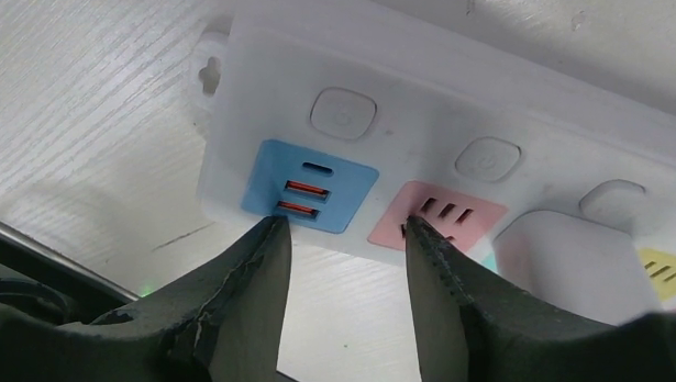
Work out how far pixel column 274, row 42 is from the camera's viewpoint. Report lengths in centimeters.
10.5 centimeters

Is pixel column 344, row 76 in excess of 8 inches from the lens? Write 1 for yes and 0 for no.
0

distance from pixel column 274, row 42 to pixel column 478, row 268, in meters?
0.066 meters

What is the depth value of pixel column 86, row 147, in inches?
7.1 inches

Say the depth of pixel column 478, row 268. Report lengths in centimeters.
9.8 centimeters

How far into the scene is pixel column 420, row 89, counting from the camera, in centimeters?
11.2 centimeters

